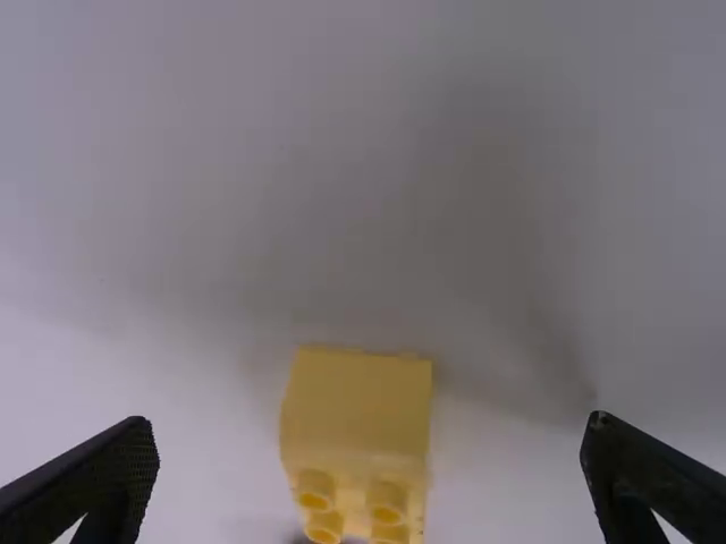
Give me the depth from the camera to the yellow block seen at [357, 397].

About 9.5 centimeters.

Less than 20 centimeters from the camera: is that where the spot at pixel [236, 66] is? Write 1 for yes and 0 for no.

1

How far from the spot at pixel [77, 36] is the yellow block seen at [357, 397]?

About 8.3 centimeters.

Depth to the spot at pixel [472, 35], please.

About 6.1 centimeters.

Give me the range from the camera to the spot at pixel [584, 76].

About 6.0 centimeters.

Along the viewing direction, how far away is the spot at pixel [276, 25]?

About 6.5 centimeters.

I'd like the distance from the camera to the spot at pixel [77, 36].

About 7.2 centimeters.

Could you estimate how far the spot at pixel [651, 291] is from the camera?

About 7.7 centimeters.

